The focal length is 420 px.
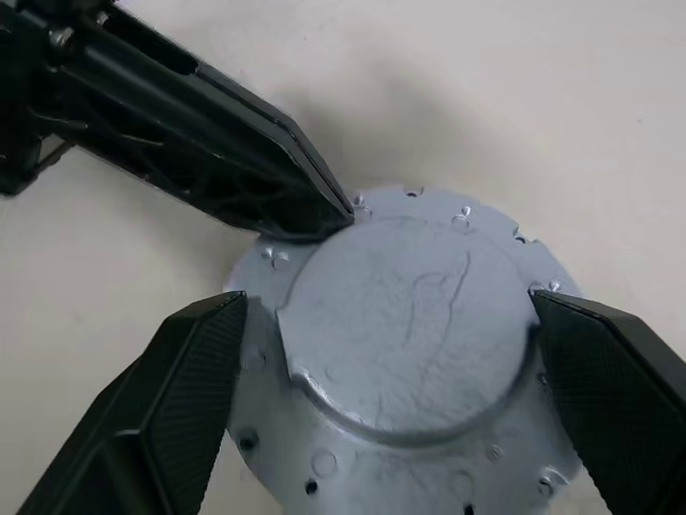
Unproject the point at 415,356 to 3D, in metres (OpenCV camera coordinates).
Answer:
(0.016, 0.020, 0.087)

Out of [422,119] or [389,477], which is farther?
[422,119]

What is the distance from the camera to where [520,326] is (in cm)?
9.1

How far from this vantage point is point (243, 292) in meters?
0.098

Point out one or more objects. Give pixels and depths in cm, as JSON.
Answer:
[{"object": "lid", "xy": [407, 312], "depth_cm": 9.2}]

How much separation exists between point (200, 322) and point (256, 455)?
0.096 ft

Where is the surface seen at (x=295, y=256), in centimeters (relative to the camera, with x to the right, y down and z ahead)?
(-1.1, 0.0, 11.0)

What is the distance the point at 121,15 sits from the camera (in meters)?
0.089

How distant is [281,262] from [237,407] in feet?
0.122

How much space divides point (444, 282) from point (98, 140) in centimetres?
8.3

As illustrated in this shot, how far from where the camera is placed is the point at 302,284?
0.098m

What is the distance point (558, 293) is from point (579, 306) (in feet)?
0.046

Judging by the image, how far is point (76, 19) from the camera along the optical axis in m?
0.080

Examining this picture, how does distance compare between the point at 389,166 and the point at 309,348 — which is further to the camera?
the point at 389,166

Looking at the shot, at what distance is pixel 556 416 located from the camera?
0.279 feet

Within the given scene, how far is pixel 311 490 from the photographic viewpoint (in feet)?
0.263

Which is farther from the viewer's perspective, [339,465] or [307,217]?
[307,217]

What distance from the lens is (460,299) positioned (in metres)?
0.094
